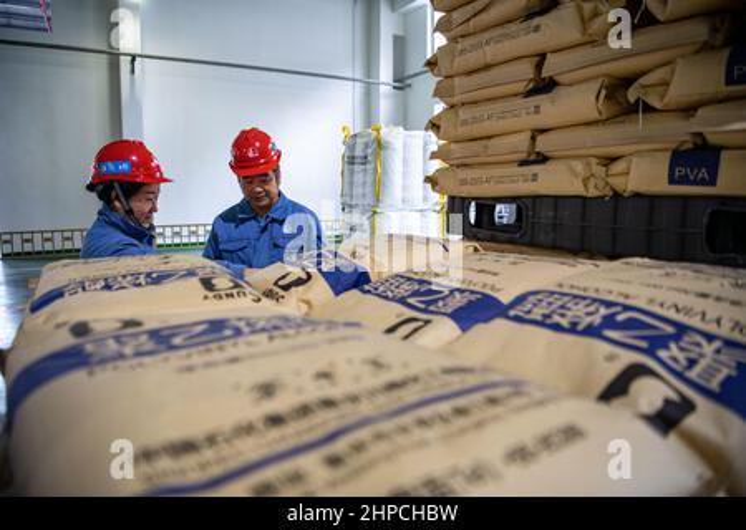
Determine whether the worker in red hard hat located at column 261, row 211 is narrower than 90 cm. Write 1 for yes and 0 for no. 1
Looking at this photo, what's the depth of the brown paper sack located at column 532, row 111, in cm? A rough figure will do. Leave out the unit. 224
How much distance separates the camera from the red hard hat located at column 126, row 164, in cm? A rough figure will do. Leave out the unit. 262
